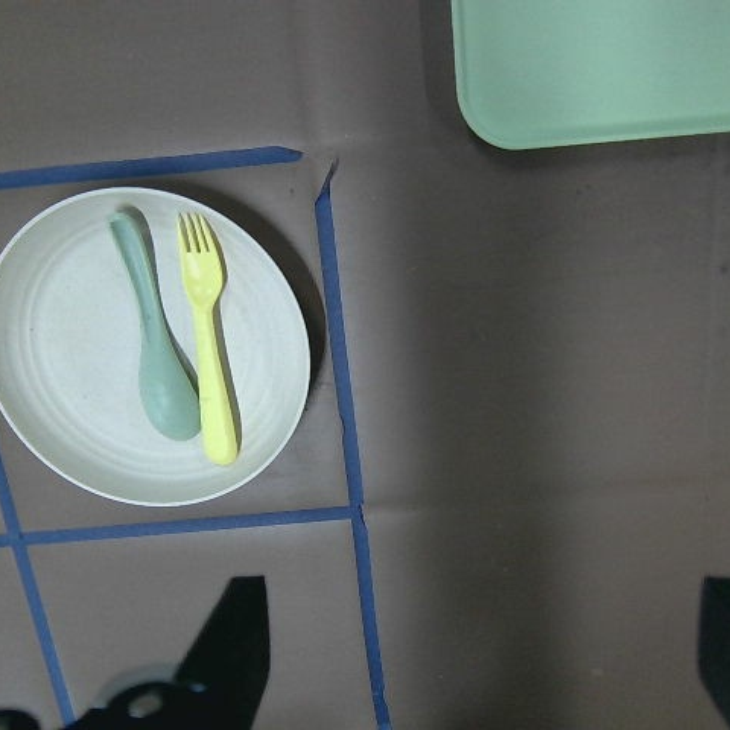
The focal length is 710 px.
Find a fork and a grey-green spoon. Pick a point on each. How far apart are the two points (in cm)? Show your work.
Fork: at (201, 266), depth ≈ 42.6 cm
Grey-green spoon: at (171, 403), depth ≈ 46.0 cm
Gap across the image ≈ 9.0 cm
Depth gap = 46.0 - 42.6 = 3.4 cm
Total distance = sqrt(gap across the image^2 + depth gap^2) = sqrt(9.0^2 + 3.4^2) = 9.6 cm
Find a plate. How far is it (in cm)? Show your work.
Pixel: (60, 312)
Opposite edges: (23, 226), (264, 467)
Size in the image = sqrt((264 - 23)^2 + (467 - 226)^2) = 341 px
Actual size ≈ 20.4 cm
Depth = focal length * actual size / size in the image = 710 * 20.4 / 341 = 42.5 cm
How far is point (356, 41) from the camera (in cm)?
40.5
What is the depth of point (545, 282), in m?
0.444
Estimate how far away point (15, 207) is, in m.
0.433
